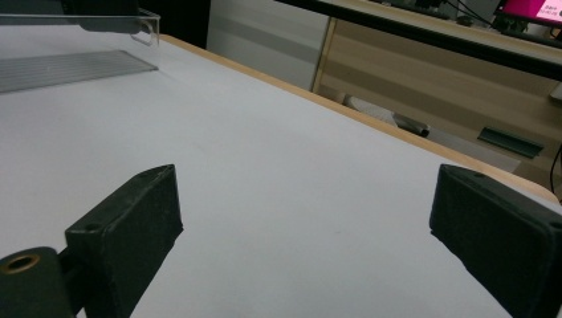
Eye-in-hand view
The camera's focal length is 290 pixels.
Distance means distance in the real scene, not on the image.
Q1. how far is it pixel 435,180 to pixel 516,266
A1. 27 centimeters

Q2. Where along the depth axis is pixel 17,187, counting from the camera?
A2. 19 centimeters

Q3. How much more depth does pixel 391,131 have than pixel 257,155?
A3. 17 centimeters

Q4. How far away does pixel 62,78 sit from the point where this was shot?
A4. 33 centimeters

